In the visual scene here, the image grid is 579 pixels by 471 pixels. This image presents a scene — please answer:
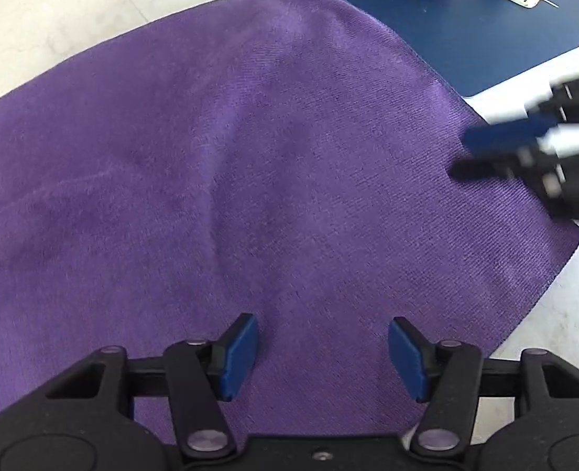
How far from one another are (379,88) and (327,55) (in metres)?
0.045

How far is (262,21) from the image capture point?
0.264m

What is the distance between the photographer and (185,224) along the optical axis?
186mm

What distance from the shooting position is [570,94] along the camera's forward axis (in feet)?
0.440

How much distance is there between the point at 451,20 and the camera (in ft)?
1.021

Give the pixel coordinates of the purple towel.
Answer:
(231, 147)

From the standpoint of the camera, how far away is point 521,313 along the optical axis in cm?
18.7

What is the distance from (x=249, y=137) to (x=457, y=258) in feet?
0.434

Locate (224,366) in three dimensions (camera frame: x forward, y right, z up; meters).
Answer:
(0.099, -0.018, -0.035)

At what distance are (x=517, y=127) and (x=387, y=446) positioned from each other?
153 millimetres

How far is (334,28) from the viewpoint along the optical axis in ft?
0.892

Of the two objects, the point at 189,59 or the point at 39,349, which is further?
the point at 189,59

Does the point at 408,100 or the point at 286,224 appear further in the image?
the point at 408,100

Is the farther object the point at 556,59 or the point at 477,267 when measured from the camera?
the point at 556,59

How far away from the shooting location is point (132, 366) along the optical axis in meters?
0.094

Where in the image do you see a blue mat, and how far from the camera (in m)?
[472,31], 0.309 m

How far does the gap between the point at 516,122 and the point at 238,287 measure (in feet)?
0.491

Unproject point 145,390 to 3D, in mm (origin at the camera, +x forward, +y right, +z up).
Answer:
(95, -39, -41)

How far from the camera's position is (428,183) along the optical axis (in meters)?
0.218
